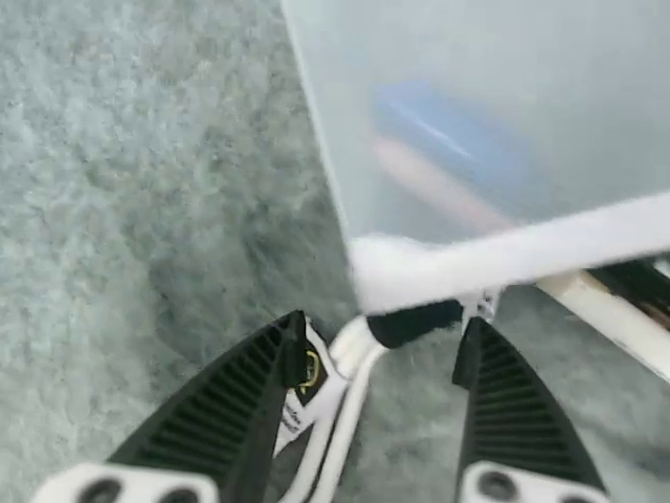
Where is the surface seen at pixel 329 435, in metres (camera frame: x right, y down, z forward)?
(-0.005, 0.058, 0.150)

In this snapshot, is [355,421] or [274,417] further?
[355,421]

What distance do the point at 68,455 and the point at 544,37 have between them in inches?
8.41

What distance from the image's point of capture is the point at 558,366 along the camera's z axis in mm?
134

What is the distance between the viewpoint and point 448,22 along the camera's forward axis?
5.10 inches

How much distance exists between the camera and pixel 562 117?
0.412 feet

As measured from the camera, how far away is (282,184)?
146 mm

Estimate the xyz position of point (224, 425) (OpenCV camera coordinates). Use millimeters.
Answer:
(-23, 33, 90)

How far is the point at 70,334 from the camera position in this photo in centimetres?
17.2

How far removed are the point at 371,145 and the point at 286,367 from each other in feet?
0.221

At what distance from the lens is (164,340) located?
0.532ft

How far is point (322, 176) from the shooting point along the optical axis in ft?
0.468

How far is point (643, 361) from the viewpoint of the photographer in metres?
0.122

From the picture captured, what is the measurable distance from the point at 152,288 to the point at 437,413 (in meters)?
0.102

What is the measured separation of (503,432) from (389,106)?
90mm

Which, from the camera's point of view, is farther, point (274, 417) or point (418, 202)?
point (418, 202)

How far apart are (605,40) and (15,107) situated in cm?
18.7

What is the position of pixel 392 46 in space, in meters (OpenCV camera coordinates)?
(0.013, -0.058, 0.133)

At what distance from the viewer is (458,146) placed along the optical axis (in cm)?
13.2

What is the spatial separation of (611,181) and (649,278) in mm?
26
